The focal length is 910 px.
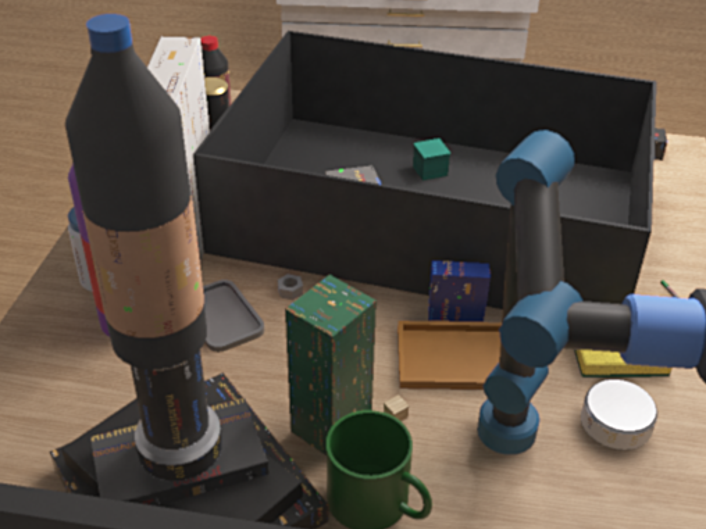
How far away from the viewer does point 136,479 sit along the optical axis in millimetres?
921

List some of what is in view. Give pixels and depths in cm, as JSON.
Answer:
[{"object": "can", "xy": [173, 404], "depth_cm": 85.9}, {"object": "tray", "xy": [230, 317], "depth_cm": 122.3}, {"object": "block", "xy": [431, 160], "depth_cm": 145.9}]

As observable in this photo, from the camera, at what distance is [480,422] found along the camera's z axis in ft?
3.465

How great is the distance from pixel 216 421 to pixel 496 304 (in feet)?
1.532

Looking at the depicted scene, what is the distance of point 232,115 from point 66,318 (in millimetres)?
371

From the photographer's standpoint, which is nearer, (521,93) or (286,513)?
(286,513)

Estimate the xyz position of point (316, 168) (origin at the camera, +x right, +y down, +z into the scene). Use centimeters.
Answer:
(-6.0, -15.8, 150.3)

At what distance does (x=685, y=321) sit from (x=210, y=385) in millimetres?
568

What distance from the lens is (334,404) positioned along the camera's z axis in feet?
3.240

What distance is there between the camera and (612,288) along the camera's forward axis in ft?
3.851

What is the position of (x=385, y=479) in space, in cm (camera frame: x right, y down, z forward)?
(3.3, 21.6, 91.9)

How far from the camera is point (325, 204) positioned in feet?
3.989

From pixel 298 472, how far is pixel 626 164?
82.1cm

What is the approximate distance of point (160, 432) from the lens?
884mm

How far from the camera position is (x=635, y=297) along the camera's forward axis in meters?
0.763

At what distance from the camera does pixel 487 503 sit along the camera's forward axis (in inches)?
39.44

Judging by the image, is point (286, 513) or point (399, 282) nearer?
point (286, 513)
